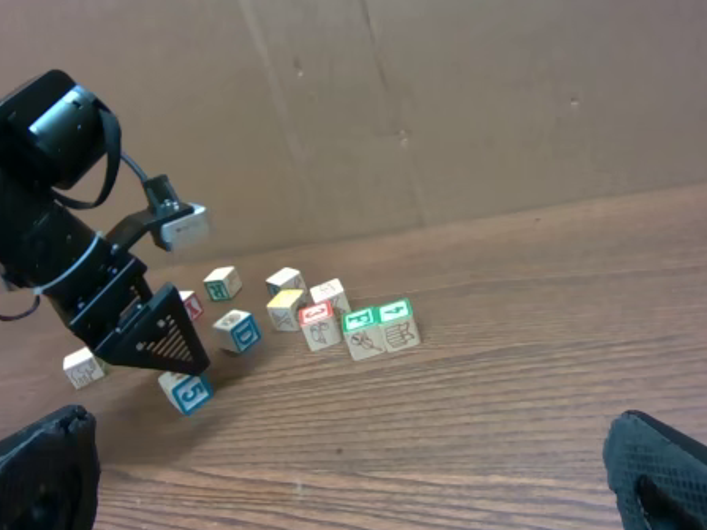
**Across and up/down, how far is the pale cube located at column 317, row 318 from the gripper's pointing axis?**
left: 4.5 cm, down: 18.1 cm

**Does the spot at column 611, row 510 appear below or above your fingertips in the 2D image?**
below

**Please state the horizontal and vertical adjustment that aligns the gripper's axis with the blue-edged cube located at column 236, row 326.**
left: 12.8 cm, down: 20.8 cm

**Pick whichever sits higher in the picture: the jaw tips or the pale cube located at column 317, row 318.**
the pale cube located at column 317, row 318

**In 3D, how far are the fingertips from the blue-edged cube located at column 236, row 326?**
42.9 cm

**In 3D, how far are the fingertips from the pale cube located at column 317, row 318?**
37.4 cm

